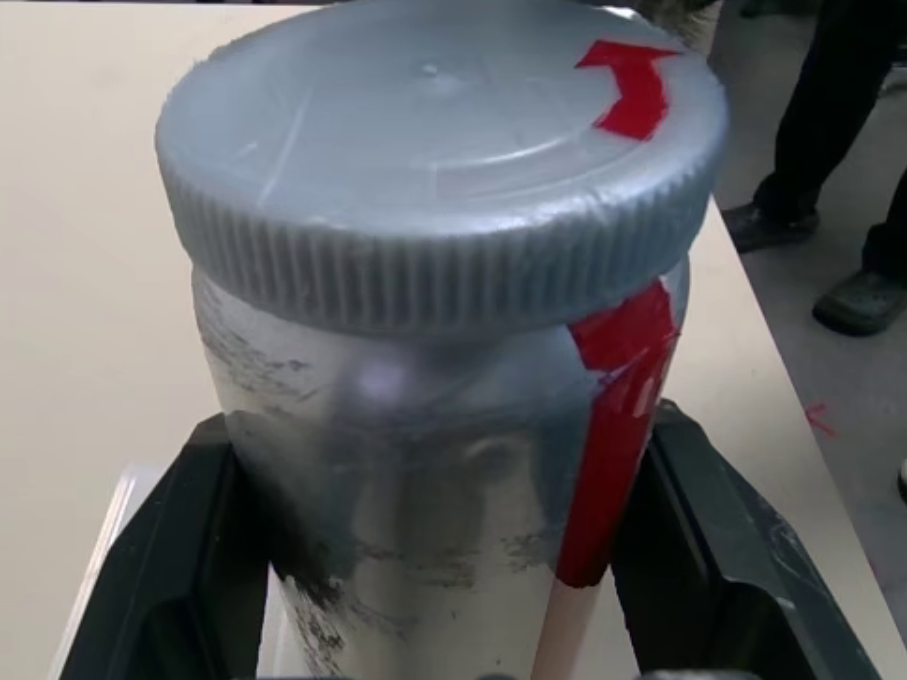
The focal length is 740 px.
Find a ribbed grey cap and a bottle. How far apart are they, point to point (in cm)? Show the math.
Ribbed grey cap: pixel (416, 163), depth ≈ 6.9 cm
Bottle: pixel (441, 195), depth ≈ 6.5 cm
Difference in the image plane ≈ 0.4 cm
Depth difference = 6.9 - 6.5 = 0.4 cm
Straight-line distance = √(difference in the image plane² + depth difference²) = √(0.4² + 0.4²) = 0.6 cm
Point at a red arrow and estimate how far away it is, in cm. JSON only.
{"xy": [636, 113], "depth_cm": 7.3}
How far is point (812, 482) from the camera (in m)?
0.289
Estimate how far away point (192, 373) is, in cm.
33.2
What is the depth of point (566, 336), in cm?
7.2
